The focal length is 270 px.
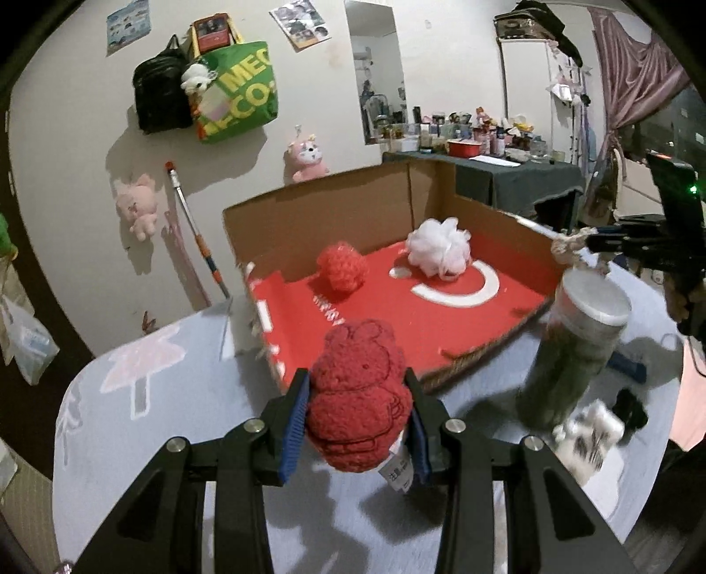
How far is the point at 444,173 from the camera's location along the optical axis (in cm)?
39.8

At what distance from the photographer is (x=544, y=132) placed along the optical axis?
1.241 meters

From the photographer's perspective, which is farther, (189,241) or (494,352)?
(189,241)

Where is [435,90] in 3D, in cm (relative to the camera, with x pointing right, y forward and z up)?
(47.7, 115.0, 125.7)

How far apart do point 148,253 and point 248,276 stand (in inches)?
39.81

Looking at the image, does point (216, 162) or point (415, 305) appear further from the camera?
point (216, 162)

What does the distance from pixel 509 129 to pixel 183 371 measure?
203.6cm

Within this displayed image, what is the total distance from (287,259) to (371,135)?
1141mm

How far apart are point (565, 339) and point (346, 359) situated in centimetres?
13.9

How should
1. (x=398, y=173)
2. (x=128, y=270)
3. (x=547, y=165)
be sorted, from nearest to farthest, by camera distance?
(x=398, y=173), (x=128, y=270), (x=547, y=165)

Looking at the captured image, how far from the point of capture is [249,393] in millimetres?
244

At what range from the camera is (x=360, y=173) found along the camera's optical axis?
1.157 feet

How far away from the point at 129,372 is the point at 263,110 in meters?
0.928

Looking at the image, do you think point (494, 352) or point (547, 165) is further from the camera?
point (547, 165)

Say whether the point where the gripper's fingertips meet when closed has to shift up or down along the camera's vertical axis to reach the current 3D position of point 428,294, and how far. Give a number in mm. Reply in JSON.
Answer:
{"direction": "up", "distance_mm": 49}

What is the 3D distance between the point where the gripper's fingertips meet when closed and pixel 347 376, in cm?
3.9

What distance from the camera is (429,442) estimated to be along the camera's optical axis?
0.232 feet

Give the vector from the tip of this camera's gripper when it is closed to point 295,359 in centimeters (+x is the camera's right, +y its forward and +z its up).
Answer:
(-5.5, 12.0, -1.6)

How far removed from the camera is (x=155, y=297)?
1037 millimetres

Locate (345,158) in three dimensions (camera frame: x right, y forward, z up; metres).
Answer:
(-0.041, 1.177, 0.719)

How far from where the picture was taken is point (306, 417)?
3.65 inches

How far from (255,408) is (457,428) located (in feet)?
0.683

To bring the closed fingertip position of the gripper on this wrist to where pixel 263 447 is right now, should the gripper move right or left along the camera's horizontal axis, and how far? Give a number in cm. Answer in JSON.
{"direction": "left", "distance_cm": 2.7}

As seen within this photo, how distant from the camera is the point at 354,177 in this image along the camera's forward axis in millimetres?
352

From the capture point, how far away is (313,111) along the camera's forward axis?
97.7cm

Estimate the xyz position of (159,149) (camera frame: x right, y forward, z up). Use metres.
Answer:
(-0.782, 0.736, 0.631)

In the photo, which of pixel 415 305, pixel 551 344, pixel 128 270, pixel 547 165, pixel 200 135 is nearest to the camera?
pixel 551 344
